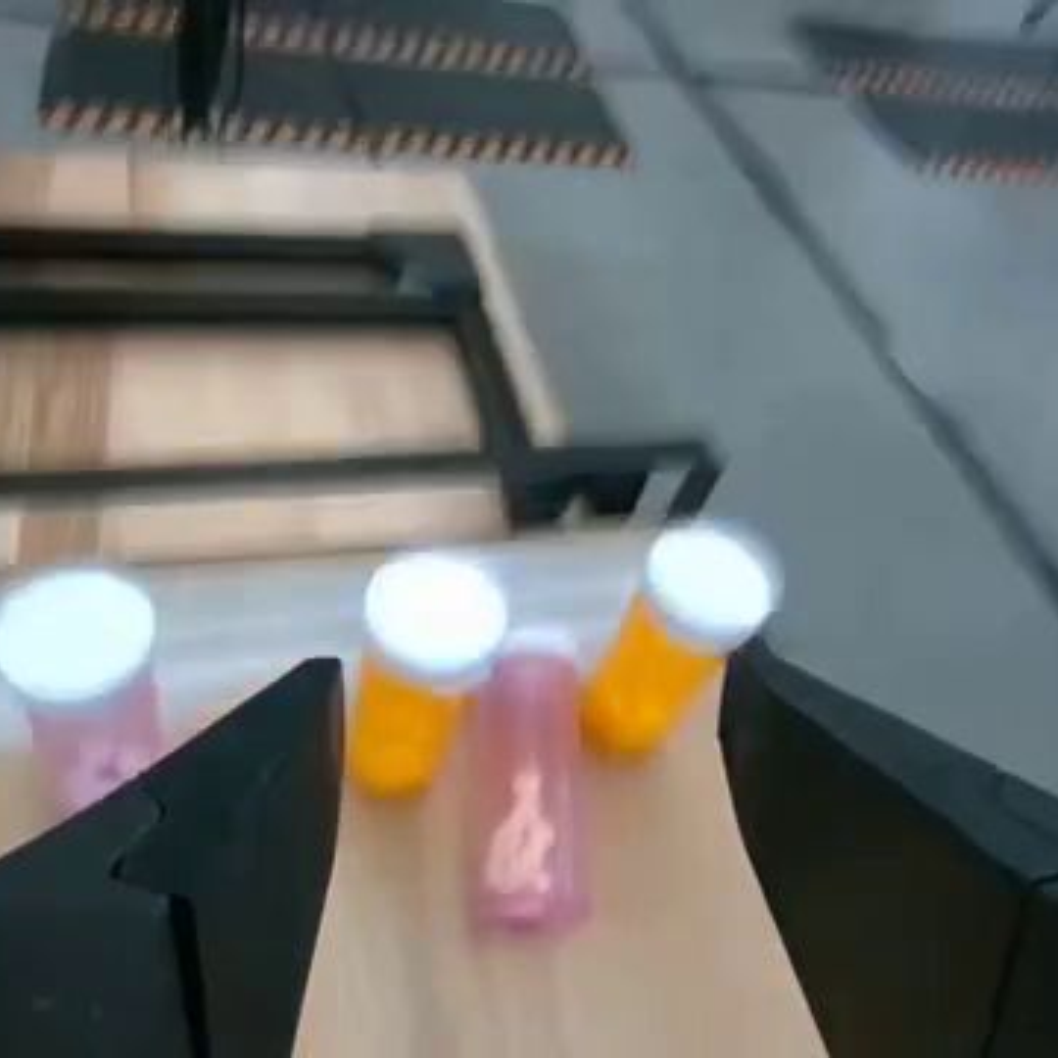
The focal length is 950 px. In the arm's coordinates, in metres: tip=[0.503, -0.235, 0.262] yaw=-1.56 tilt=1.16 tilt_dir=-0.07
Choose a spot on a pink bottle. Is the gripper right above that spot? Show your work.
Pink bottle: pixel (527, 771)
Where the gripper would land: (394, 1007)
Offset right in the image ≈ 0.029 m
Offset up in the image ≈ 0.051 m
Image right, in the arm's axes = (cos(yaw), sin(yaw)) = (cos(-1.56), sin(-1.56)) = (0.011, -1.000)
Image up, in the arm's axes = (-sin(yaw), cos(yaw)) = (1.000, 0.011)
Move = offset right * image right + offset up * image up = 0.029 * (0.011, -1.000) + 0.051 * (1.000, 0.011) = (0.051, -0.028) m
New position = tip + move = (0.503, -0.235) + (0.051, -0.028) = (0.554, -0.263) m
Distance to move = sqrt(0.051^2 + (-0.028)^2) = 0.058 m
Lined up (within 0.02 m)? 0.058 >= 0.02, so no
